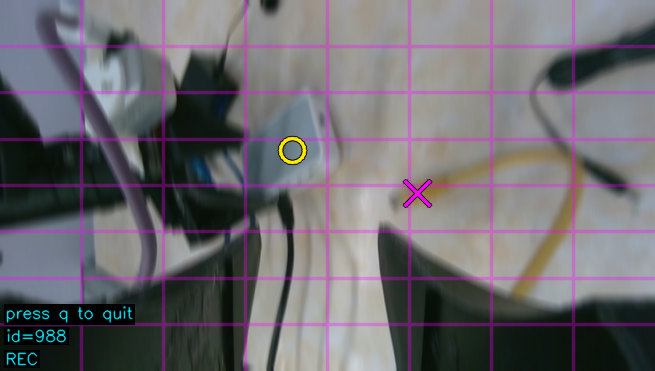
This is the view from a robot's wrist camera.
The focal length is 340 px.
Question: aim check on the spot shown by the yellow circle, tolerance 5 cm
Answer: No.

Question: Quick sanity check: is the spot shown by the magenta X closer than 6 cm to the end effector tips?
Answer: No.

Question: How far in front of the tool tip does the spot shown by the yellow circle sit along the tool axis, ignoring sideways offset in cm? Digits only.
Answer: 13.3

